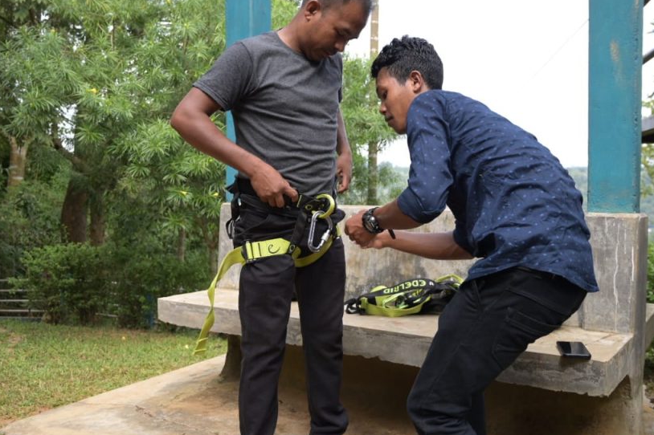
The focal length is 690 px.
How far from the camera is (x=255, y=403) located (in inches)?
97.5

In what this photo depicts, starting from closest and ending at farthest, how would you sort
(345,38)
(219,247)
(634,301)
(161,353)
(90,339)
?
(345,38) < (634,301) < (219,247) < (161,353) < (90,339)

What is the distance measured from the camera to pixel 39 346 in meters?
7.62

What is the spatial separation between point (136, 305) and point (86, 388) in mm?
5566

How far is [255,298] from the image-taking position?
2512 millimetres

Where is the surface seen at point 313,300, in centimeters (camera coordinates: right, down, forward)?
(-5, 33, 272)

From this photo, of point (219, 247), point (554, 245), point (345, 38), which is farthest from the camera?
point (219, 247)

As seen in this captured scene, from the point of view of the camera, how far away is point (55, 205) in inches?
655

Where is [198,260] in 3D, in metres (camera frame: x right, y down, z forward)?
(-2.21, 0.74, 11.87)

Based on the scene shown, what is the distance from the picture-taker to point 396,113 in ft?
8.03

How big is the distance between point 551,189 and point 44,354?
20.3ft

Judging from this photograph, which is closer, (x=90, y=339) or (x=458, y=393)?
(x=458, y=393)

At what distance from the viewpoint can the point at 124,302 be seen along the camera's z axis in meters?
10.7

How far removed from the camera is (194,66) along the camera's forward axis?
818 cm

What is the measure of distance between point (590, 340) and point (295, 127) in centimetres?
154

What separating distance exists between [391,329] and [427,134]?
1129 mm

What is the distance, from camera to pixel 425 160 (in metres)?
2.19

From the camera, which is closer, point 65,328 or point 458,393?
point 458,393

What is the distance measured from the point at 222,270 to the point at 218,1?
20.8ft

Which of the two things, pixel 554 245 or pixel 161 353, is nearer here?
pixel 554 245

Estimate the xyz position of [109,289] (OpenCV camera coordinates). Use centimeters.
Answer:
(-343, 113, 1094)

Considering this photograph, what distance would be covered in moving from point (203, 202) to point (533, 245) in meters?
6.14

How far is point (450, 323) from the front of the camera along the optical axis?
2.18m
